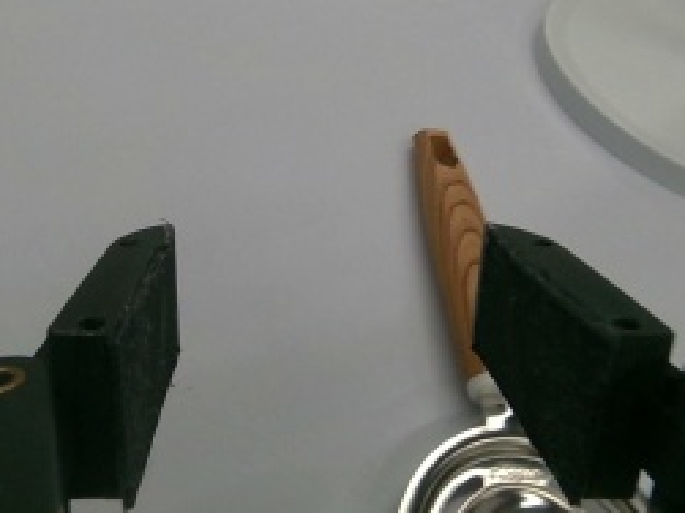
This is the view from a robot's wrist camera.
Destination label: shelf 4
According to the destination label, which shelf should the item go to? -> Shelf 4
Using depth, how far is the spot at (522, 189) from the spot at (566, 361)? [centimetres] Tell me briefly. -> The straight-line distance between the spot at (522, 189) and the spot at (566, 361) is 18.5 centimeters.
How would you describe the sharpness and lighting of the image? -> Slightly soft and dim
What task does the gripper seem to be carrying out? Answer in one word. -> Grasping
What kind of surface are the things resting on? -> They are resting on a plain, pale grey or white surface.
